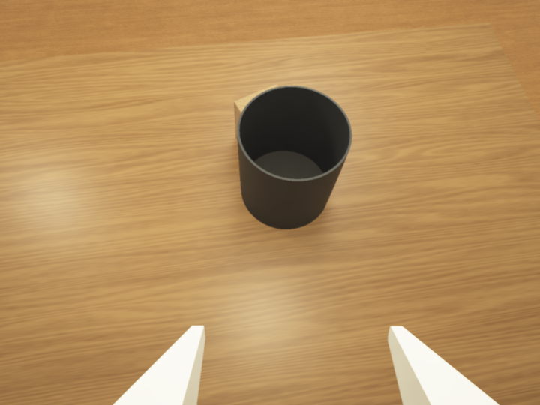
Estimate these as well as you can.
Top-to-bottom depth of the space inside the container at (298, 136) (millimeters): 124
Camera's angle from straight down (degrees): 26
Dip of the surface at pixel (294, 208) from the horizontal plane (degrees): 89
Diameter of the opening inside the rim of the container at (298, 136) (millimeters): 112
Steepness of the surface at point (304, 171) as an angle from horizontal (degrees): 0
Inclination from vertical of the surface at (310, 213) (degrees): 1
